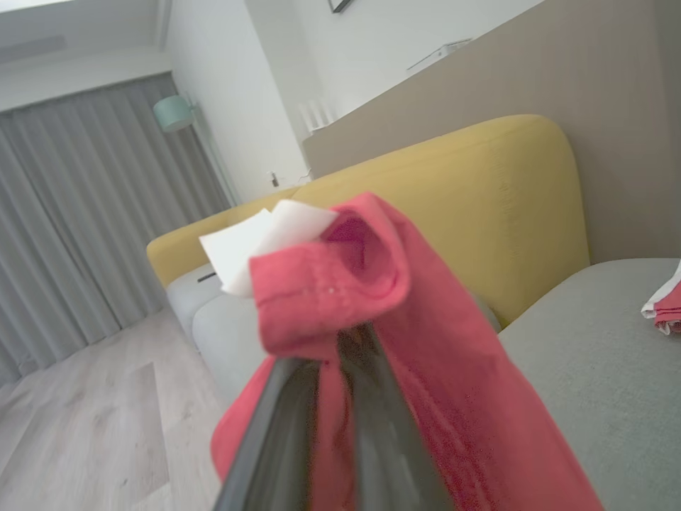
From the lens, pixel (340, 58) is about six feet away.
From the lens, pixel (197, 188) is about twelve feet away.
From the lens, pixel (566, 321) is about two feet away.
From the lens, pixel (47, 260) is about nine feet away.
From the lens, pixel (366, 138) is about five feet away.
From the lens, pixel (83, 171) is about ten feet away.
